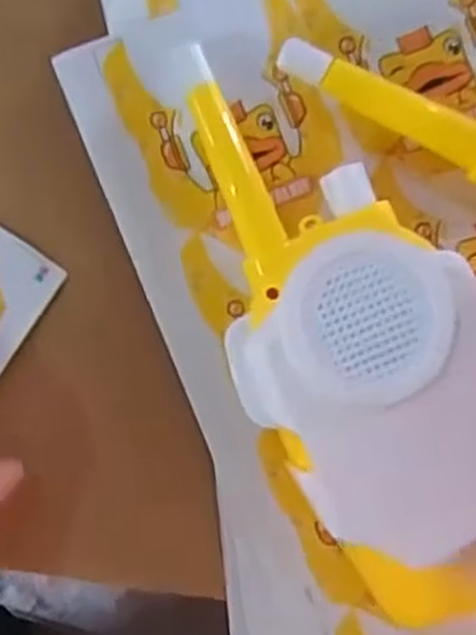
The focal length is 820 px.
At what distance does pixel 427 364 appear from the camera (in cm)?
21.4

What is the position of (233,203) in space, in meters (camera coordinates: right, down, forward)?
(-0.001, -0.032, 0.229)

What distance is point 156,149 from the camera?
9.52 inches

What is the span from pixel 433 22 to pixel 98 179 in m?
0.11

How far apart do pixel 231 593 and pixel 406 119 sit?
0.15 meters

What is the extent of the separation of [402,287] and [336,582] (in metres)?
0.09

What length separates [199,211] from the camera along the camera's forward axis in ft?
0.80

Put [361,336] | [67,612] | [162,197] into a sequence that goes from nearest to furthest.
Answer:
1. [361,336]
2. [162,197]
3. [67,612]

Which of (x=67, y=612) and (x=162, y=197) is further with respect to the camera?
(x=67, y=612)

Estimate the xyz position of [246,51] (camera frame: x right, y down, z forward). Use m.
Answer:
(0.002, -0.079, 0.245)

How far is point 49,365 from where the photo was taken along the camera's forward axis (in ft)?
0.79

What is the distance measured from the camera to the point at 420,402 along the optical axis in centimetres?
21.3

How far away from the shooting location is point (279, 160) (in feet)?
0.81

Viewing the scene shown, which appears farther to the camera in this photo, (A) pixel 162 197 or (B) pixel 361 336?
(A) pixel 162 197

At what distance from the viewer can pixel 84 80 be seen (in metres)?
0.24

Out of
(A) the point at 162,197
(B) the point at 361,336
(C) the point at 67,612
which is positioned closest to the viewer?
(B) the point at 361,336

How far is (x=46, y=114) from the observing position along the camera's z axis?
9.70 inches

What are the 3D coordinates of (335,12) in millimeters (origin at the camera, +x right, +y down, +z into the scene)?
(29, -91, 248)

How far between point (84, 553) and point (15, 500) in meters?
0.03

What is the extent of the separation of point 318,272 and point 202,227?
0.04m

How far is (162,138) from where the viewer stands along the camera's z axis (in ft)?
0.80

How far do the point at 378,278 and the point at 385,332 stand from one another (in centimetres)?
1.4
